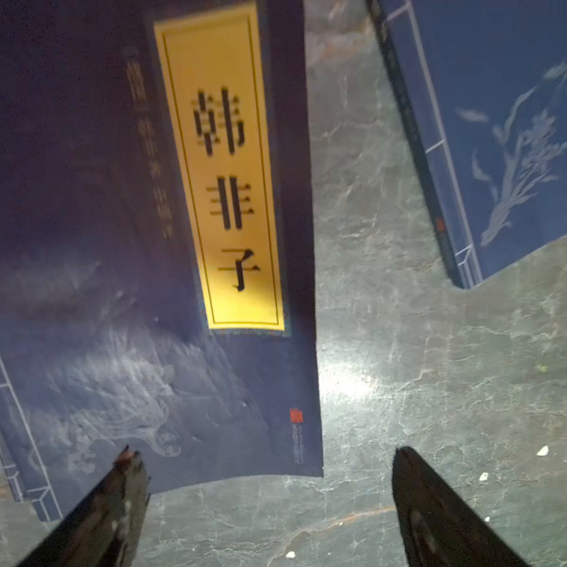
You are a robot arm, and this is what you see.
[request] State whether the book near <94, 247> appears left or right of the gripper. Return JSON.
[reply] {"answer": "left"}
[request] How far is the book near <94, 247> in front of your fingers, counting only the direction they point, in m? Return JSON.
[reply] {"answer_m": 0.052}
